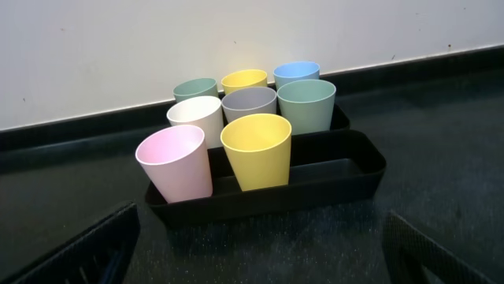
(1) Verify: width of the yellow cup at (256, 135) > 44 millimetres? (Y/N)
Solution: Y
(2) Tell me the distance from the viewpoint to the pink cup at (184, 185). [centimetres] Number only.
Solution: 27.6
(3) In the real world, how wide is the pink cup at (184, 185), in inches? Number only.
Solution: 2.7
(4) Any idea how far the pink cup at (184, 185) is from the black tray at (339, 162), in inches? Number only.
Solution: 8.1
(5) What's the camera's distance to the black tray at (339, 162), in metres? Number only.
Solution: 0.344
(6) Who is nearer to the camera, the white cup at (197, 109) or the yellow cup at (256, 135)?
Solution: yellow cup
